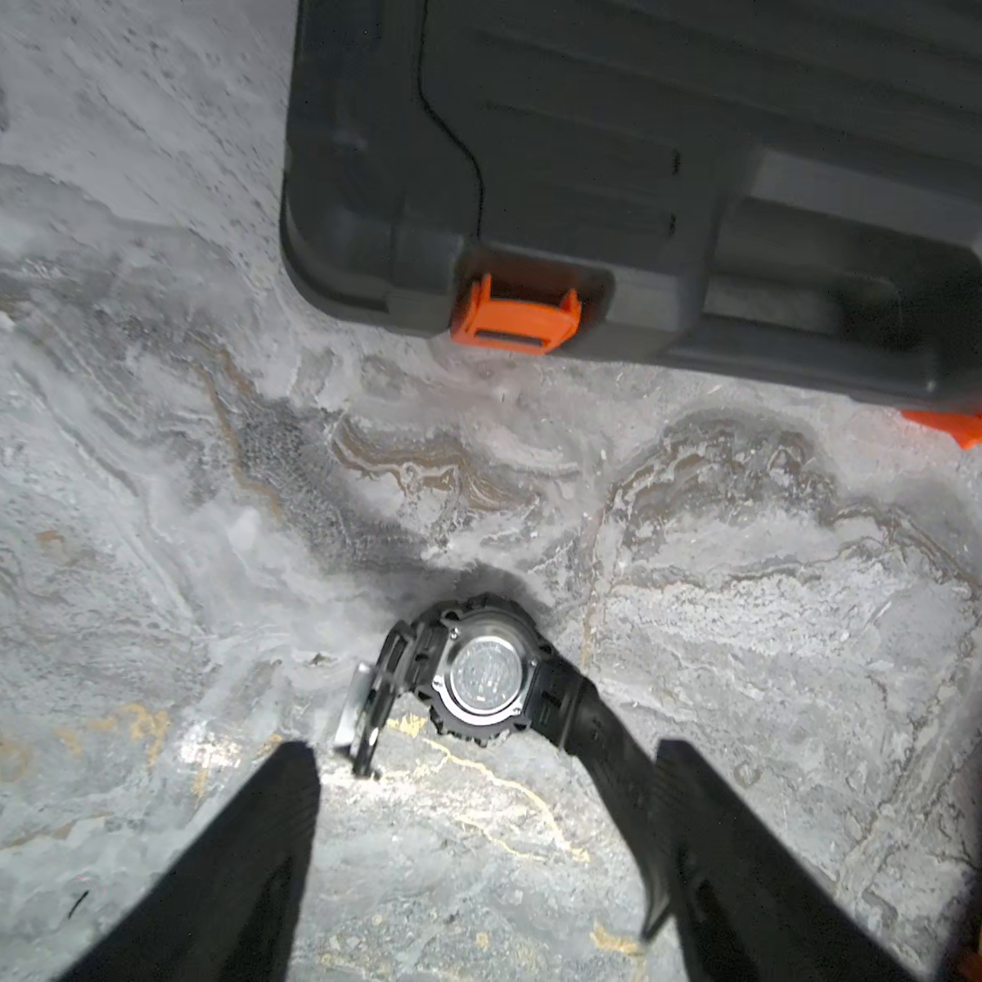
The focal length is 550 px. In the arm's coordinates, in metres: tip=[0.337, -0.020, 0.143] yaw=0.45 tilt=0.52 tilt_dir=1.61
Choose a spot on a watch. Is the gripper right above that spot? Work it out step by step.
Watch: pixel (484, 680)
Where the gripper would land: (415, 599)
Gap right in the image ≈ 0.025 m
Gap up in the image ≈ -0.027 m
Image right, in the arm's axes = (cos(yaw), sin(yaw)) = (cos(0.45), sin(0.45)) = (0.900, 0.435)
Image up, in the arm's axes = (-sin(yaw), cos(yaw)) = (-0.435, 0.900)
Move = gap right · image right + gap up · image up = 0.025 · (0.900, 0.435) + (-0.027) · (-0.435, 0.900) = (0.034, -0.013) m
Target = tip + move = (0.337, -0.020) + (0.034, -0.013) = (0.371, -0.033) m
Length of the move = √(0.034² + (-0.013)²) = 0.036 m
Lined up (within 0.02 m)? 0.036 ≥ 0.02, so no
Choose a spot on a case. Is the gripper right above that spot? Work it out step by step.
Case: pixel (777, 168)
Where the gripper would land: (415, 599)
Gap right in the image ≈ 0.104 m
Gap up in the image ≈ 0.135 m
Image right, in the arm's axes = (cos(yaw), sin(yaw)) = (cos(0.45), sin(0.45)) = (0.900, 0.435)
Image up, in the arm's axes = (-sin(yaw), cos(yaw)) = (-0.435, 0.900)
Move = gap right · image right + gap up · image up = 0.104 · (0.900, 0.435) + 0.135 · (-0.435, 0.900) = (0.035, 0.167) m
Target = tip + move = (0.337, -0.020) + (0.035, 0.167) = (0.372, 0.147) m
Length of the move = √(0.035² + 0.167²) = 0.171 m
Lined up (within 0.02 m)? 0.171 ≥ 0.02, so no
